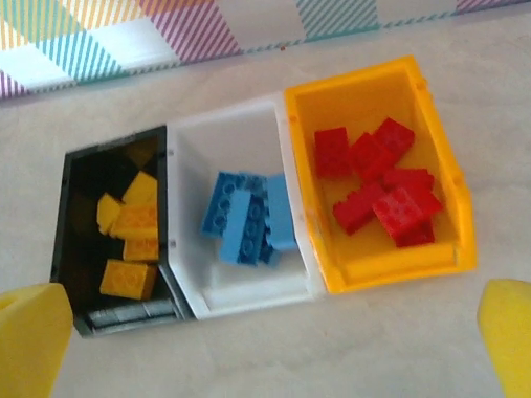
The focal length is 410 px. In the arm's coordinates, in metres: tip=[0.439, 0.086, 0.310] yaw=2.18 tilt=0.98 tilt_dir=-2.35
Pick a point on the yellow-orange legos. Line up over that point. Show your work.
Yellow-orange legos: pixel (130, 230)
Spot straight below the gripper: (365, 350)
Offset right in the picture ≈ -0.213 m
Offset up in the picture ≈ 0.110 m
Picture right, in the arm's axes = (cos(yaw), sin(yaw)) = (cos(2.18), sin(2.18)) = (-0.572, 0.820)
Picture up, in the arm's axes = (-sin(yaw), cos(yaw)) = (-0.820, -0.572)
Move = offset right × picture right + offset up × picture up = -0.213 × (-0.572, 0.820) + 0.110 × (-0.820, -0.572) = (0.032, -0.238) m
Target = tip + move = (0.439, 0.086) + (0.032, -0.238) = (0.471, -0.152) m
Distance to move = √(0.032² + (-0.238)²) = 0.240 m
Lined up to begin with (within 0.02 m)? 0.240 ≥ 0.02, so no
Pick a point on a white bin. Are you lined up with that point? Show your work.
White bin: pixel (249, 284)
Spot straight below the gripper: (365, 350)
Offset right in the picture ≈ -0.087 m
Offset up in the picture ≈ 0.051 m
Picture right, in the arm's axes = (cos(yaw), sin(yaw)) = (cos(2.18), sin(2.18)) = (-0.572, 0.820)
Picture up, in the arm's axes = (-sin(yaw), cos(yaw)) = (-0.820, -0.572)
Move = offset right × picture right + offset up × picture up = -0.087 × (-0.572, 0.820) + 0.051 × (-0.820, -0.572) = (0.008, -0.101) m
Target = tip + move = (0.439, 0.086) + (0.008, -0.101) = (0.447, -0.015) m
Distance to move = √(0.008² + (-0.101)²) = 0.101 m
Lined up (within 0.02 m)? 0.101 ≥ 0.02, so no
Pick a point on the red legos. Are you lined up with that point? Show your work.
Red legos: pixel (385, 194)
Spot straight below the gripper: (365, 350)
Offset right in the picture ≈ 0.035 m
Offset up in the picture ≈ 0.120 m
Picture right, in the arm's axes = (cos(yaw), sin(yaw)) = (cos(2.18), sin(2.18)) = (-0.572, 0.820)
Picture up, in the arm's axes = (-sin(yaw), cos(yaw)) = (-0.820, -0.572)
Move = offset right × picture right + offset up × picture up = 0.035 × (-0.572, 0.820) + 0.120 × (-0.820, -0.572) = (-0.118, -0.040) m
Target = tip + move = (0.439, 0.086) + (-0.118, -0.040) = (0.321, 0.046) m
Distance to move = √((-0.118)² + (-0.040)²) = 0.125 m
Lined up (within 0.02 m)? 0.125 ≥ 0.02, so no
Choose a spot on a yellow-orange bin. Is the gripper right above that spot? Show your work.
Yellow-orange bin: pixel (355, 93)
Spot straight below the gripper: (365, 350)
Offset right in the picture ≈ 0.020 m (measured in the arm's xy plane; from this camera angle, the point appears left of the landing spot)
Offset up in the picture ≈ 0.208 m
Picture right, in the arm's axes = (cos(yaw), sin(yaw)) = (cos(2.18), sin(2.18)) = (-0.572, 0.820)
Picture up, in the arm's axes = (-sin(yaw), cos(yaw)) = (-0.820, -0.572)
Move = offset right × picture right + offset up × picture up = 0.020 × (-0.572, 0.820) + 0.208 × (-0.820, -0.572) = (-0.182, -0.103) m
Target = tip + move = (0.439, 0.086) + (-0.182, -0.103) = (0.257, -0.017) m
Distance to move = √((-0.182)² + (-0.103)²) = 0.209 m
Lined up (within 0.02 m)? 0.209 ≥ 0.02, so no
